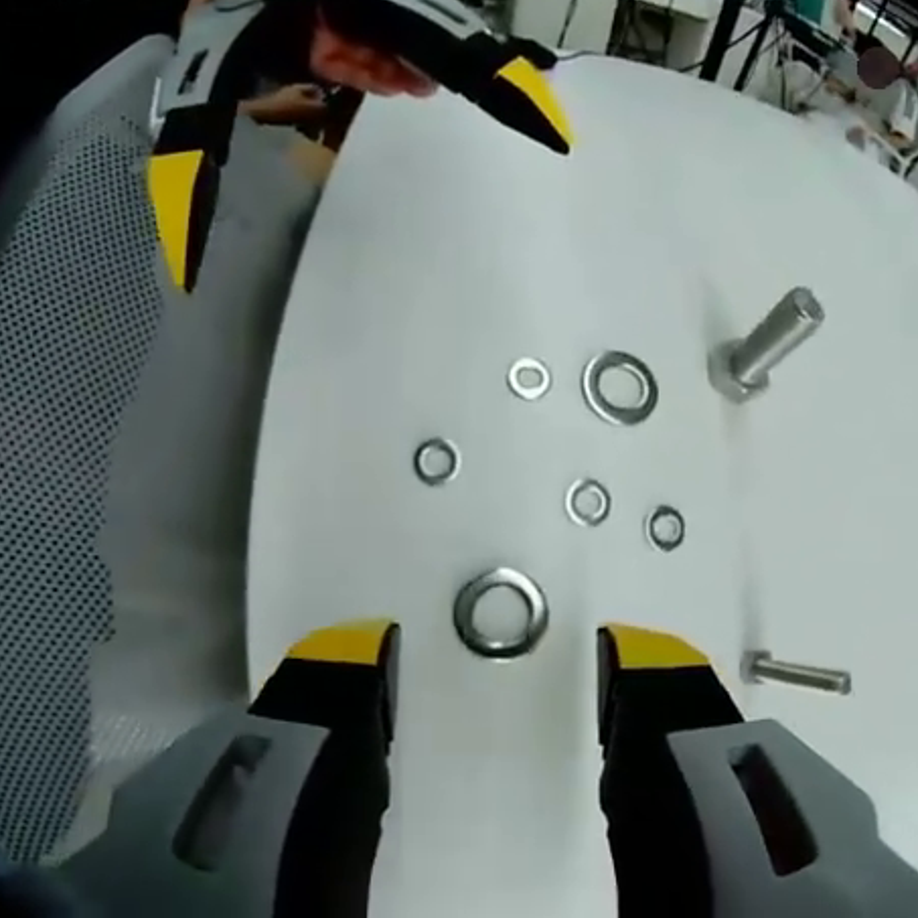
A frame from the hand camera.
1. Let me know the depth of the large washer seen at column 501, row 613. In cm, please. Roughly is fine. Write numbers in words.
sixteen centimetres
2. Teleop here, how wide is the large washer seen at column 501, row 613 so I can set the jaws in cm? Roughly is fine. Write numbers in words.
four centimetres
